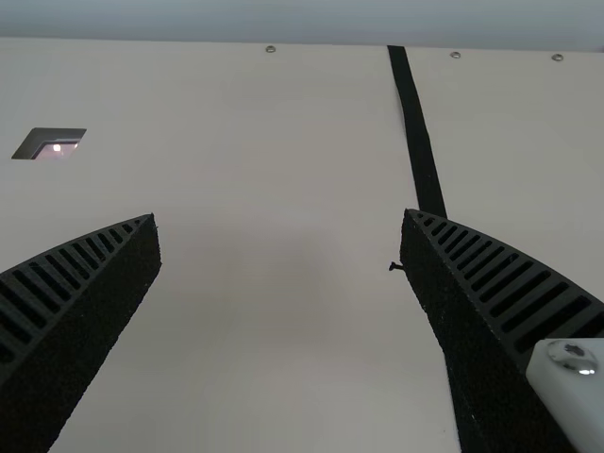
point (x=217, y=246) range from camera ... 318mm
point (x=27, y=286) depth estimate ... 81mm
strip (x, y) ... (x=421, y=141)
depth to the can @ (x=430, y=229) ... No can visible
